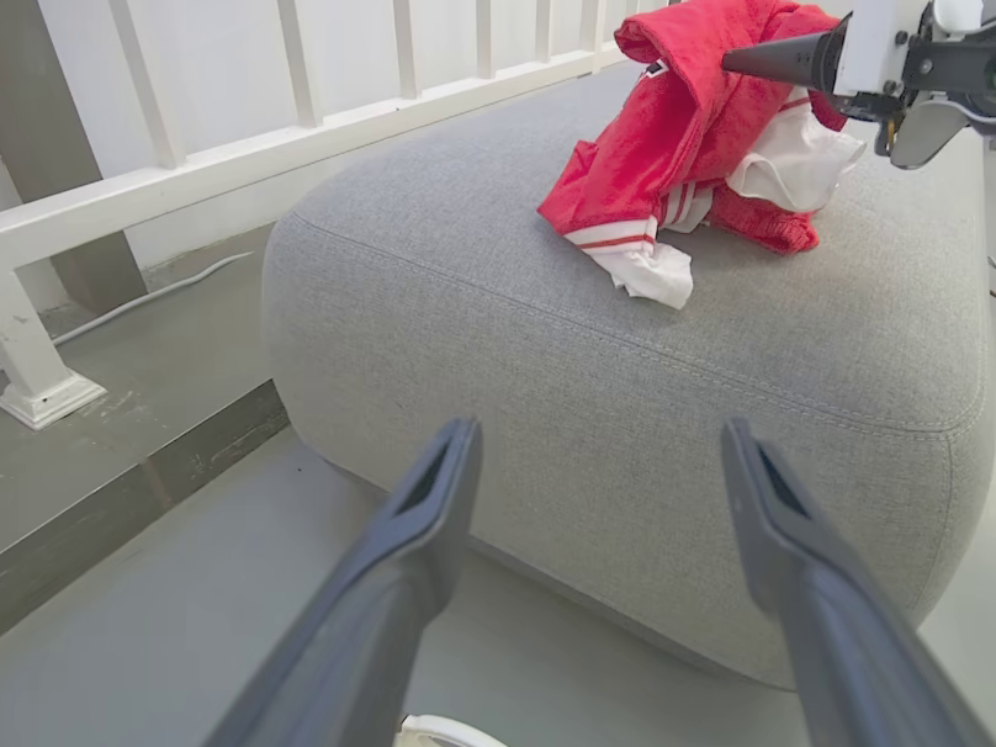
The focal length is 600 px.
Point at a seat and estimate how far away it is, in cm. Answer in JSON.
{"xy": [531, 326], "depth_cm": 36.7}
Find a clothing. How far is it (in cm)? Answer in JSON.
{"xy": [679, 139], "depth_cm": 32.4}
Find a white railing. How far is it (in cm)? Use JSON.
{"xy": [162, 189], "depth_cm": 60.2}
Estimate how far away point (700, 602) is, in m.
0.39
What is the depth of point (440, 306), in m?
0.39
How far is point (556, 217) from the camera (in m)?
0.38
